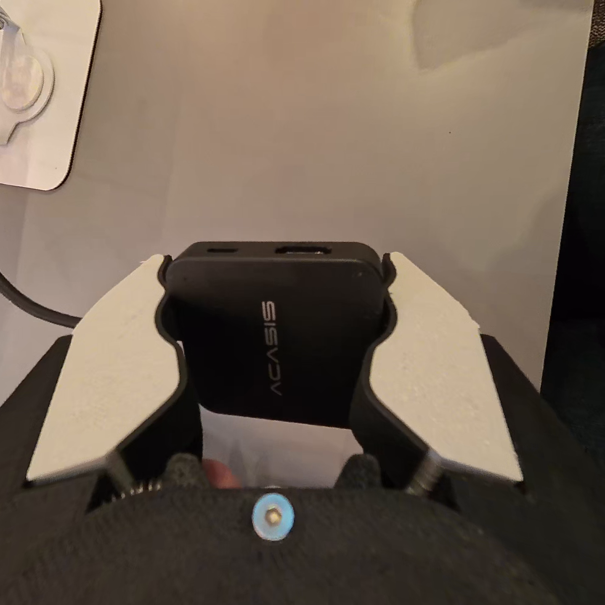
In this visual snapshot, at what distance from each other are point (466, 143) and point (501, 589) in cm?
28.2

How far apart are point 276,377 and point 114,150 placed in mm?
345

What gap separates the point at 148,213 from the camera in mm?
320

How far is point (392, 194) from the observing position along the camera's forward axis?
272 mm

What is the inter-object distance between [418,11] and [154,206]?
28.2cm

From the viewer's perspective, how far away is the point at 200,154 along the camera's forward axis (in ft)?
1.01

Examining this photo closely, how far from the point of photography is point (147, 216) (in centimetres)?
32.0

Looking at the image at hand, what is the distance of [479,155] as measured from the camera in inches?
10.15

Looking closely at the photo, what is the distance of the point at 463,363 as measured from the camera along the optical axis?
0.270ft

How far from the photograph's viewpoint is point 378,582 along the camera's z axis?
46mm

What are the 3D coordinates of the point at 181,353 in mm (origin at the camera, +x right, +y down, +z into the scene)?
(-29, 12, 80)

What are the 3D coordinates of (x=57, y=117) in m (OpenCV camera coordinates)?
(-0.270, -0.205, 0.339)

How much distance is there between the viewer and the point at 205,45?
0.30m

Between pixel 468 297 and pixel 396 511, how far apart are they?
237 mm

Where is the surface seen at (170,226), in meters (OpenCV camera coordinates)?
(-0.130, -0.075, 0.315)

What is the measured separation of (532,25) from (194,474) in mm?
353

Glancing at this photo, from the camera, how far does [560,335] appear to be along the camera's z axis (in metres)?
0.30

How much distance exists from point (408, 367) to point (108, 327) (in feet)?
0.25
